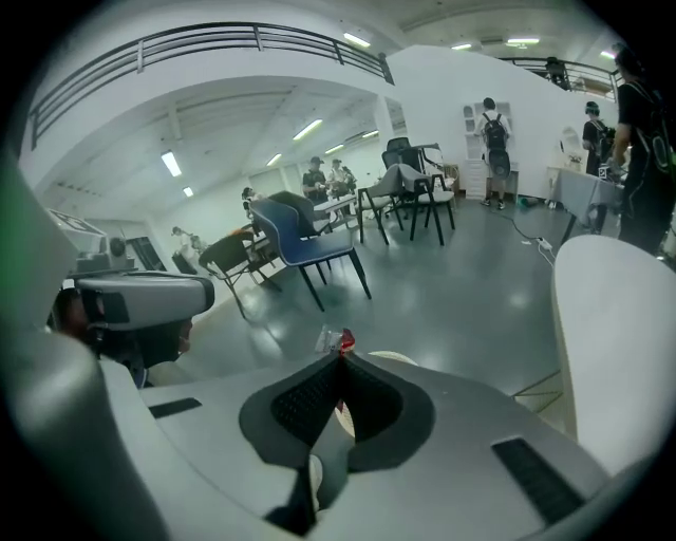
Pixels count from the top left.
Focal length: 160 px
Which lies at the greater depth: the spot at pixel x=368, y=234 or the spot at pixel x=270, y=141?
The spot at pixel x=270, y=141

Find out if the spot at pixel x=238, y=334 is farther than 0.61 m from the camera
Yes

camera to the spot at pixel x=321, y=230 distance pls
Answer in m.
1.43 m

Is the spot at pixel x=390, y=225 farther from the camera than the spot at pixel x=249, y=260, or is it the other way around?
The spot at pixel x=390, y=225

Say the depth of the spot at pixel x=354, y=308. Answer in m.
1.10 m

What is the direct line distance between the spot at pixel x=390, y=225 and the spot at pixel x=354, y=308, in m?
1.62 m

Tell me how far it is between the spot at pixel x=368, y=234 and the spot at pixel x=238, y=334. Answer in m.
1.94 m

